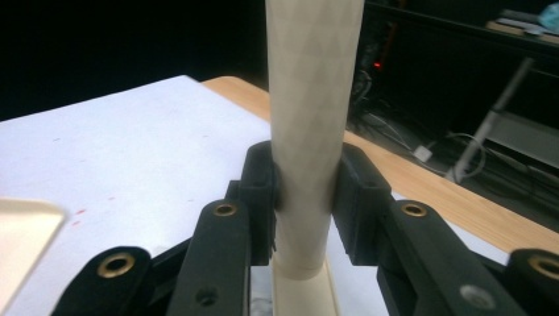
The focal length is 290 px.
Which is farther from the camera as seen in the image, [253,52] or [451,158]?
[451,158]

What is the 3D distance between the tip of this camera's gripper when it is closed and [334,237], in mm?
148

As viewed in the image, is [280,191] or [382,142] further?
[382,142]

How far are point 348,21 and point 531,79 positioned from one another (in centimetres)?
148.0

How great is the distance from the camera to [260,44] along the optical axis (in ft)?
4.261

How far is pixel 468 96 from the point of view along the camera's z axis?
1.344 metres

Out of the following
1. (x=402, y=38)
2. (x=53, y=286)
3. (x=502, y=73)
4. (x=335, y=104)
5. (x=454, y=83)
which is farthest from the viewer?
(x=402, y=38)

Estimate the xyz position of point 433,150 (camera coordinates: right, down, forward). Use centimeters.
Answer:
(83.2, -3.8, 154.2)

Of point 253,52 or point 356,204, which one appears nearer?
point 356,204

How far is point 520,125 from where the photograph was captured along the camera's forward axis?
3.992 ft

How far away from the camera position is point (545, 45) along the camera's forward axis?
27.80 inches

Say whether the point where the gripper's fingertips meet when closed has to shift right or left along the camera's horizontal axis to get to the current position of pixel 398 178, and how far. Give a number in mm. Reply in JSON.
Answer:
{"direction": "right", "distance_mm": 135}

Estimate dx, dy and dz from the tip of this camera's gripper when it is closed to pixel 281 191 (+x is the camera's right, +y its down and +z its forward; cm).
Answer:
(-0.8, 0.5, -1.8)

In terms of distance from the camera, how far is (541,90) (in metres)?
1.124

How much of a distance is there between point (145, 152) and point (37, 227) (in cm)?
11.3

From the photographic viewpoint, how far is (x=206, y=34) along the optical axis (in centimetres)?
103.4

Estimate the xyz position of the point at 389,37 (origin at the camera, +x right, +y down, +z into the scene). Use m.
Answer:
(0.634, -0.691, 1.636)

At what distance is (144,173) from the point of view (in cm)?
27.9

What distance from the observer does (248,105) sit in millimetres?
443

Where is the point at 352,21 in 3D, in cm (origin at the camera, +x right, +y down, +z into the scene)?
(1.7, -3.1, 6.6)

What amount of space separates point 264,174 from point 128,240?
184mm

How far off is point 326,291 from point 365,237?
0.072 m

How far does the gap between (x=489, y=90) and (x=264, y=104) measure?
1267 mm

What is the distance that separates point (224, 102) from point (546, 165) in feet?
4.947

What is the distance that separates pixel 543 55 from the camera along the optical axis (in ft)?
2.346

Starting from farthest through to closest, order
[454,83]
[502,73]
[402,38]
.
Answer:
[402,38], [454,83], [502,73]

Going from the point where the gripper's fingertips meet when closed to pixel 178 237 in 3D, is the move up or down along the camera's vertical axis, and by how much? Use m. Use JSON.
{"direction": "down", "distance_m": 0.056}
